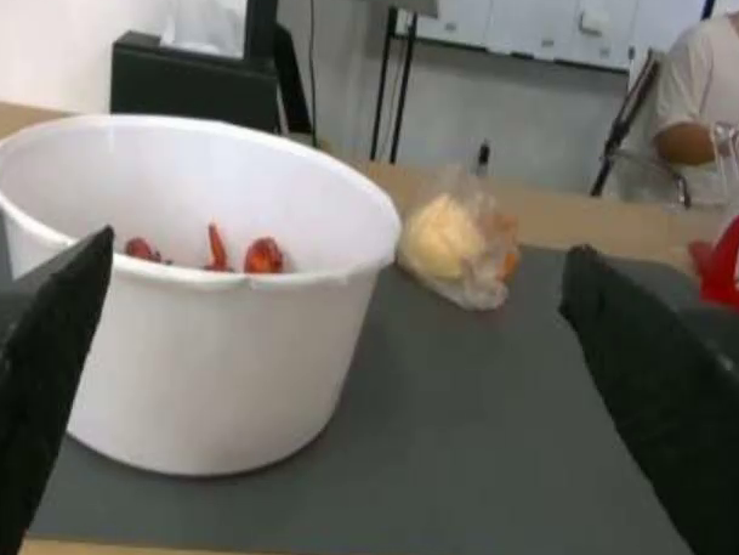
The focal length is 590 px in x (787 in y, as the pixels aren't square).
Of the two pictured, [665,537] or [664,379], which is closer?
[664,379]

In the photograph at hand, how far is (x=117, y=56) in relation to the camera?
64.6cm

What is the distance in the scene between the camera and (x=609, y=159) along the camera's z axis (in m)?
2.47

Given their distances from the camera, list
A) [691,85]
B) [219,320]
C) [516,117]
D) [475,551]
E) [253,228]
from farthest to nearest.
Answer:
[516,117] → [691,85] → [253,228] → [475,551] → [219,320]

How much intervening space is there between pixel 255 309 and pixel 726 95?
235.5 centimetres

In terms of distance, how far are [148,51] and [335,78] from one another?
254.2cm

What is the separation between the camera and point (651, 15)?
329.0 centimetres

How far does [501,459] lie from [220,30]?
54.8 centimetres

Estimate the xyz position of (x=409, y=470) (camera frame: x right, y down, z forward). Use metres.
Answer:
(0.021, 0.079, 0.329)

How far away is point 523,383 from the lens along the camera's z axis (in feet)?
1.43

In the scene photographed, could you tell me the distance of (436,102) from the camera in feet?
10.95

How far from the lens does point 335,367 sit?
306mm

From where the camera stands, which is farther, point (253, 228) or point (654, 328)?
point (253, 228)

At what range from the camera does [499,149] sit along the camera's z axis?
3510mm

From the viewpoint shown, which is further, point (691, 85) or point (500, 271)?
point (691, 85)

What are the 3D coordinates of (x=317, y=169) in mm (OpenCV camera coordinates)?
(-37, -57, 412)

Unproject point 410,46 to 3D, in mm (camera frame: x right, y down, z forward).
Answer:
(145, -634, 2181)

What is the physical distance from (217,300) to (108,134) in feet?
0.68

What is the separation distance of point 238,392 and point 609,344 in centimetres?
17.8

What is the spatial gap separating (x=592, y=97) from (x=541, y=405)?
3438 mm

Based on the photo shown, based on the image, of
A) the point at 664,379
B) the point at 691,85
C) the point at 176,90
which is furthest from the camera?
the point at 691,85

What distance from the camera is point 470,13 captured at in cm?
303.9

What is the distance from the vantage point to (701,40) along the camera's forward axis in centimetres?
219.3
